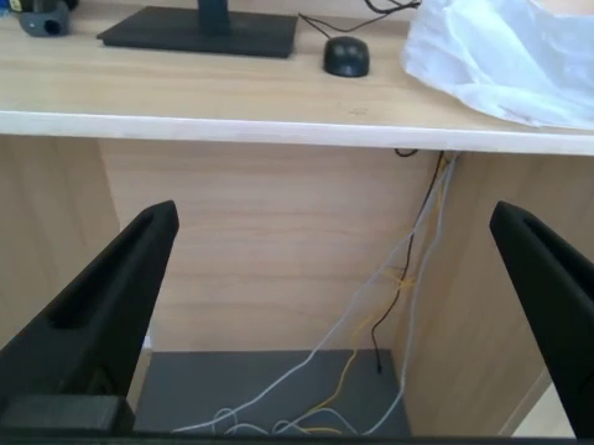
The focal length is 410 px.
What is the depth value of the bag located at <556, 56>? Roughly is fine. Reply in plain English.
=> 12 inches, roughly.
What's the camera's distance to the spot at <232, 319>? Roughly is fine. Reply in plain English.
=> Roughly 43 inches from the viewpoint.
Can you tell how far the spot at <183, 387> is from the camera? Roughly is fine. Reply in plain English.
=> It's roughly 42 inches from the lens.
Estimate how far the spot at <232, 319> lies from the bag located at <556, 56> in the physical scene. Roughly is fine. Reply in plain English.
=> About 37 inches, straight-line.
how far between the spot at <183, 387> and the spot at <364, 382>
Roughly is fine. Reply in plain English.
=> Straight line: 19 inches.
What's the 3D distance the spot at <579, 184> to the spot at <482, 424>? Roughly is fine. Reply in plain English.
=> Best guess: 19 inches.
depth from camera for the spot at <482, 424>
Roughly is fine. Reply in plain English.
=> Close to 29 inches.
